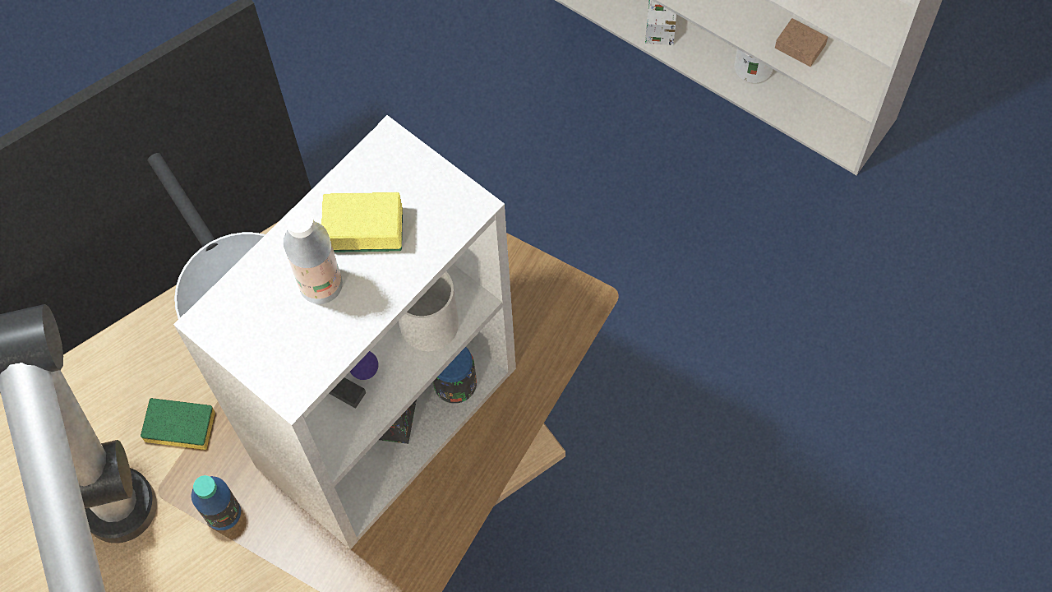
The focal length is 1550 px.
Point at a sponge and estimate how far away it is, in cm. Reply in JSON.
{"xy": [363, 221], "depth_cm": 181.7}
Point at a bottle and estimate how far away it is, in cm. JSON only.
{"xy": [215, 502], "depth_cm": 217.4}
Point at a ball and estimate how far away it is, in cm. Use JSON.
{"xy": [366, 367], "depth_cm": 202.7}
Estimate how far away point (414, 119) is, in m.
3.424
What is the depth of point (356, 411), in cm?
204.1
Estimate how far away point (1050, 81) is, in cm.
343.1
